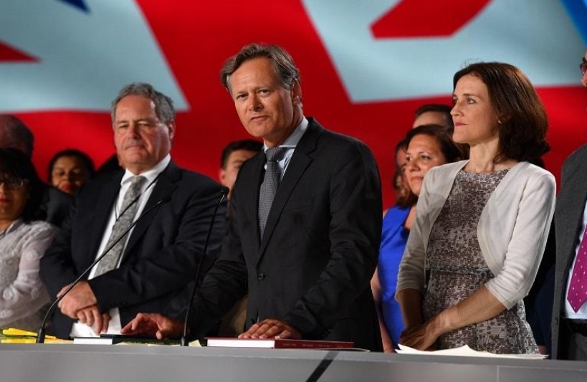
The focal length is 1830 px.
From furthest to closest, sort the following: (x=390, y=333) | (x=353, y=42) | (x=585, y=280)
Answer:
1. (x=353, y=42)
2. (x=390, y=333)
3. (x=585, y=280)

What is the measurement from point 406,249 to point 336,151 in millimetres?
528

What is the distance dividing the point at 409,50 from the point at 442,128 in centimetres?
167

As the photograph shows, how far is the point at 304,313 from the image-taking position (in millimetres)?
4566

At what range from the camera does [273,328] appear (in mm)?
4227

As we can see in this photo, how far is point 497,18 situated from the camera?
8117mm

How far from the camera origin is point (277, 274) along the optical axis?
507 centimetres

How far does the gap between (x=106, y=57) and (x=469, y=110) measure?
431cm

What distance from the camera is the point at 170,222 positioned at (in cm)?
686

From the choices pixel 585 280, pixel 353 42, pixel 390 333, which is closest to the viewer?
pixel 585 280

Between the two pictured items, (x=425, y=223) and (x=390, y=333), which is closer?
(x=425, y=223)

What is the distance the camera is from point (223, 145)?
919cm

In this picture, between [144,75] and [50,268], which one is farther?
[144,75]

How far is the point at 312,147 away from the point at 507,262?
68 cm

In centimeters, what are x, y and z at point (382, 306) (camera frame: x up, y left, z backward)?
(-43, -33, -687)

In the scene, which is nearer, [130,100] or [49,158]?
[130,100]

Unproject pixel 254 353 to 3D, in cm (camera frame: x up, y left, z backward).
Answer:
(-30, 7, -337)

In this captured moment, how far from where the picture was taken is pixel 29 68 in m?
9.57

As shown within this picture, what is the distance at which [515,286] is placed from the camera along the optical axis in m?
4.91

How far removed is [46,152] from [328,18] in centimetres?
169

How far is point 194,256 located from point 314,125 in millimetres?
1334

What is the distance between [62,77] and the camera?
9453 mm

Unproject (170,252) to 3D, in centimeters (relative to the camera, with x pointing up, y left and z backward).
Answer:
(-22, 45, -666)
